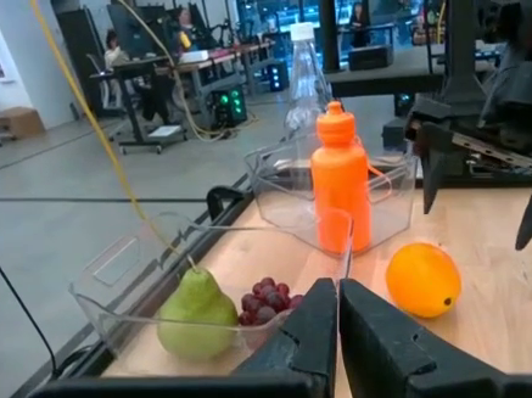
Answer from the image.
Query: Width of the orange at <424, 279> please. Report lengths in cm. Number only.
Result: 7.3
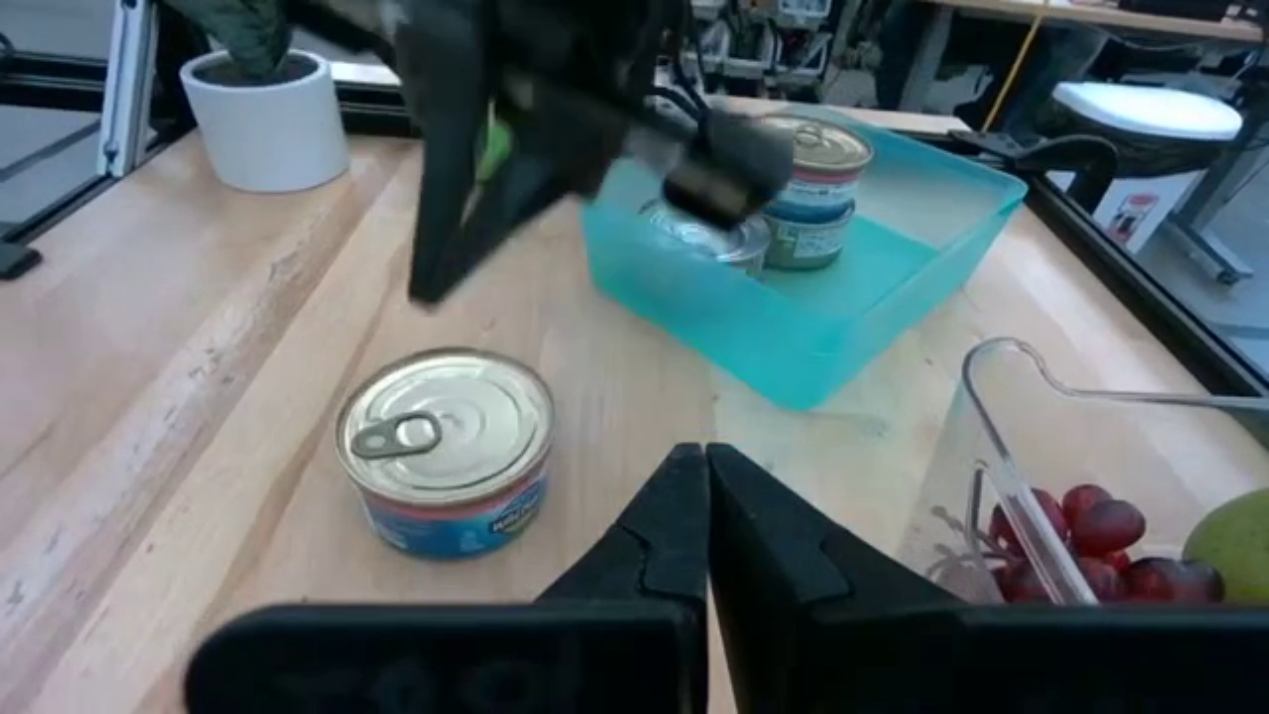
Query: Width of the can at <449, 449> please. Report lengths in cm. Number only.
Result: 7.3
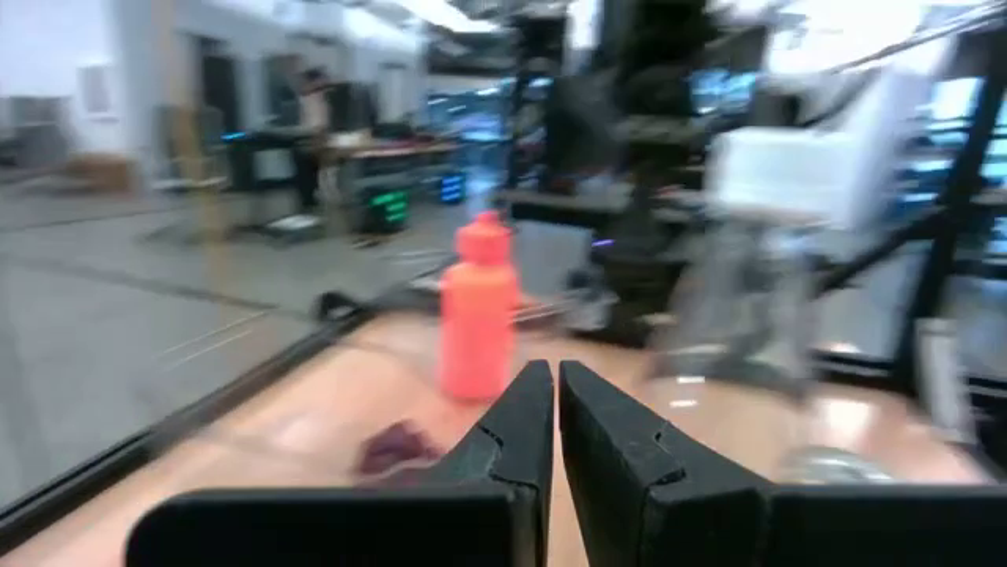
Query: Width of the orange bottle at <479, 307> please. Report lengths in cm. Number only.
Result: 8.6
